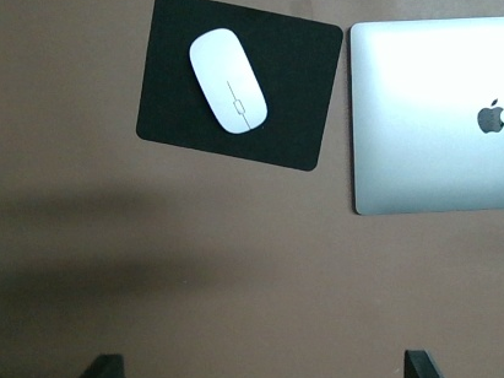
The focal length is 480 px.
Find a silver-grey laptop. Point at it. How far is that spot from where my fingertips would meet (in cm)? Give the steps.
Where the fingertips would meet: pixel (267, 363), depth ≈ 16.4 cm
Silver-grey laptop: pixel (482, 113), depth ≈ 52.3 cm
Ahead = object depth - fingertip depth = 52.3 - 16.4 = 35.9 cm
Right of the fingertips ≈ 21.5 cm
Down from the fingertips ≈ -13.9 cm
Distance = sqrt(ahead^2 + right^2 + down^2) = sqrt(35.9^2 + 21.5^2 + (-13.9)^2) = 44.1 cm
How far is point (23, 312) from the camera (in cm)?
56.5
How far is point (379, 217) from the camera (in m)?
0.55
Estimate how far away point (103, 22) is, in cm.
51.1
